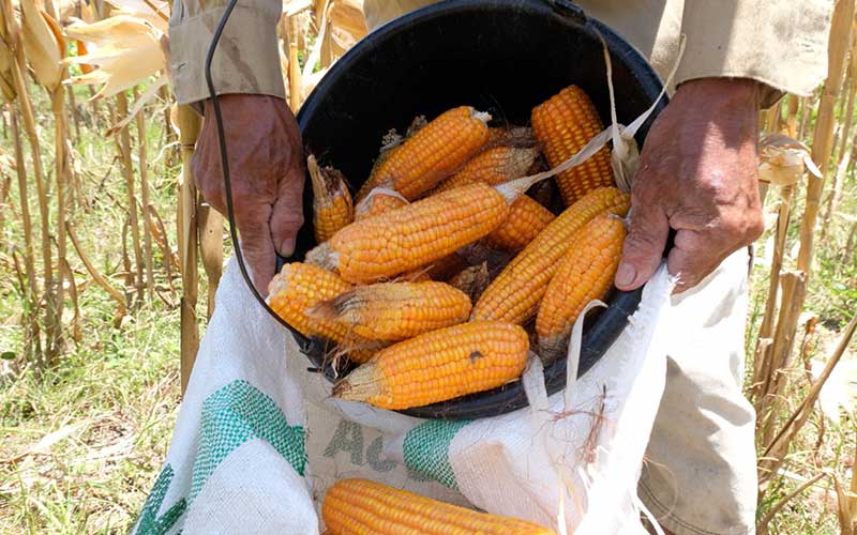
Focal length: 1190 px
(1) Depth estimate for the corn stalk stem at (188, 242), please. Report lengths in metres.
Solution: 1.35 m
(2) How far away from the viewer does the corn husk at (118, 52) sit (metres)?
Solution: 1.47 m
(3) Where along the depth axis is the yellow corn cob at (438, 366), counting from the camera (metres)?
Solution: 0.99 m
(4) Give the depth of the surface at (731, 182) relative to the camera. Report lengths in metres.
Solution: 0.95 m
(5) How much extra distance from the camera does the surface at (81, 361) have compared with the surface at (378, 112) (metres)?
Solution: 0.59 m
